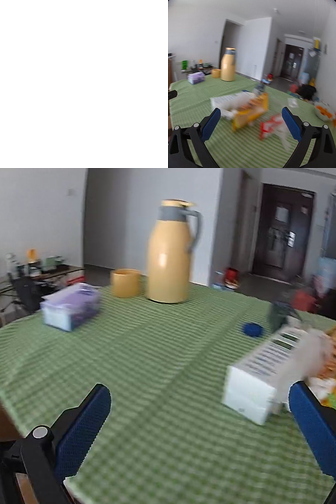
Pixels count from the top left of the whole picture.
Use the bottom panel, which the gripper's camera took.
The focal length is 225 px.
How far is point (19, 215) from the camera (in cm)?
163.5
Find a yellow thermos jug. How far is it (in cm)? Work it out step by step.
Location: (168, 256)
Edges: (147, 247), (192, 255)
Apparent size = √((192 − 147)² + (255 − 247)²) = 46 px
Real size ≈ 13.4 cm
Depth = focal length × real size / apparent size = 225 × 13.4 / 46 = 65.5 cm
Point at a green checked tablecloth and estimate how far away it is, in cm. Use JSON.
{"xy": [146, 361], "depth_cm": 42.3}
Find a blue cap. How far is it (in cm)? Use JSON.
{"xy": [252, 329], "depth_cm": 56.8}
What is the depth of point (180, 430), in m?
0.285
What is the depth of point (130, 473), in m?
0.212
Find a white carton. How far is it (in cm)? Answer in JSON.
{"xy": [259, 373], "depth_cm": 29.9}
